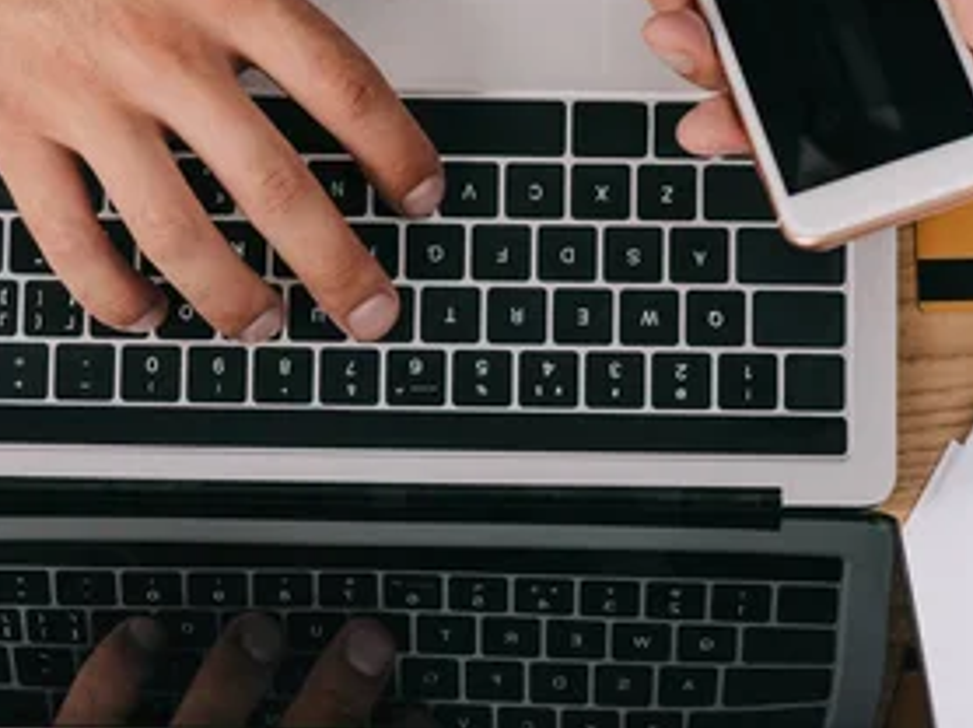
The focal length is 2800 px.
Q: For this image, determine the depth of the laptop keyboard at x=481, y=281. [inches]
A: It's about 31.6 inches away.
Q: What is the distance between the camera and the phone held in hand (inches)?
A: 30.4 inches.
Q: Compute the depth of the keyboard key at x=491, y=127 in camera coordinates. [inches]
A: 31.7 inches, roughly.
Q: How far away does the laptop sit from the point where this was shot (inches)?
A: About 31.5 inches.
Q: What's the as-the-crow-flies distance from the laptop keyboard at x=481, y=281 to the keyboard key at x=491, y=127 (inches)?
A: ~1.7 inches
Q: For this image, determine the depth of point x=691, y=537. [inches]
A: The camera is 31.1 inches from point x=691, y=537.
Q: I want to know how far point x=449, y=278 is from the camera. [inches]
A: Approximately 31.6 inches.
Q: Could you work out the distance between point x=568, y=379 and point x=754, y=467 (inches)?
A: They're about 2.3 inches apart.
